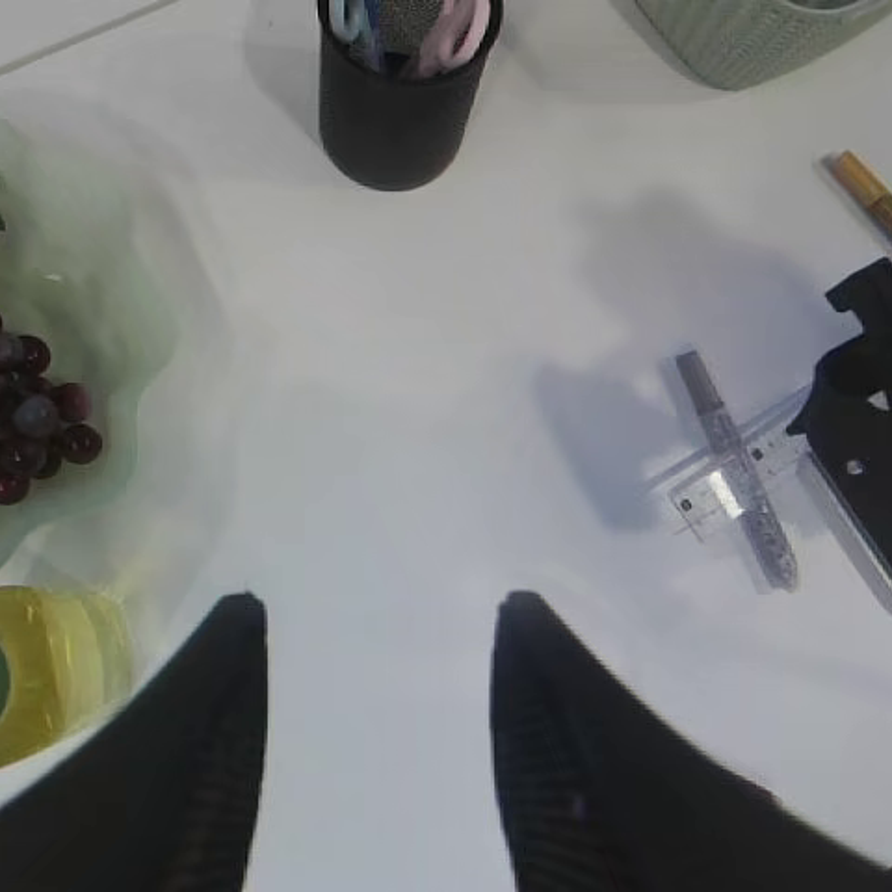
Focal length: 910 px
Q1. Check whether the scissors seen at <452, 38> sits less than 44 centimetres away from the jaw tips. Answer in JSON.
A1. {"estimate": true}

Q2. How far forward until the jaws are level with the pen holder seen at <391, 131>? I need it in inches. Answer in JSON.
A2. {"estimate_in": 14.2}

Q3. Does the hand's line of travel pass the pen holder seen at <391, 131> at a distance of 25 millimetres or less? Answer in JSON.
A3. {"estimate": false}

